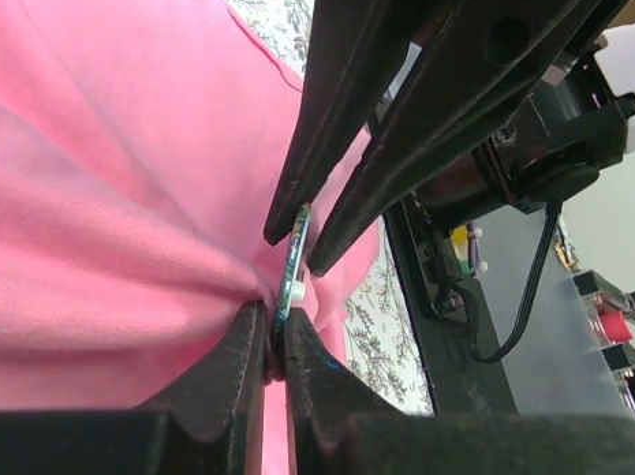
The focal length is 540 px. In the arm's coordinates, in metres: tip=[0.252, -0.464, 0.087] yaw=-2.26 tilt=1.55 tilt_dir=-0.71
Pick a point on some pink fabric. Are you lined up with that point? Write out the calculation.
Pink fabric: pixel (74, 123)
Spot straight below the gripper: (275, 315)
Gap right in the image ≈ -0.056 m
Gap up in the image ≈ 0.079 m
Image right, in the arm's axes = (cos(yaw), sin(yaw)) = (cos(-2.26), sin(-2.26)) = (-0.636, -0.772)
Image up, in the arm's axes = (-sin(yaw), cos(yaw)) = (0.772, -0.636)
Move = gap right × image right + gap up × image up = -0.056 × (-0.636, -0.772) + 0.079 × (0.772, -0.636) = (0.097, -0.007) m
Target = tip + move = (0.252, -0.464) + (0.097, -0.007) = (0.349, -0.471) m
Distance to move = √(0.097² + (-0.007)²) = 0.097 m
Lined up (within 0.02 m)? 0.097 ≥ 0.02, so no
